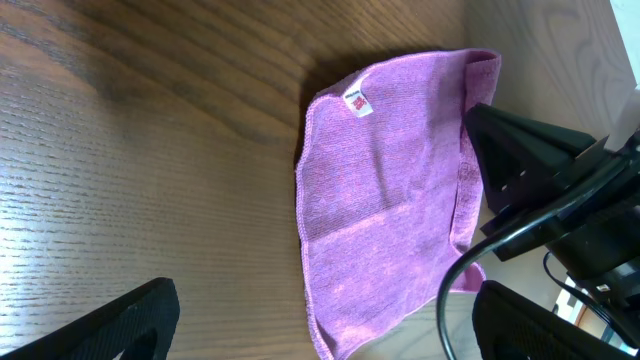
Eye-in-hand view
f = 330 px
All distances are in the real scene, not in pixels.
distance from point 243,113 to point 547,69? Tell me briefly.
About 432mm.

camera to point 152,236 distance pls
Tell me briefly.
Roughly 195mm.

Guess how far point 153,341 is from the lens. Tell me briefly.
Looks like 84mm.

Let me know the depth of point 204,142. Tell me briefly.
Around 196mm.

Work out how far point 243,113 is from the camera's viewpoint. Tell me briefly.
About 205mm.

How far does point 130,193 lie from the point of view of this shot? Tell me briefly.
Point 130,193 sits about 180mm away.

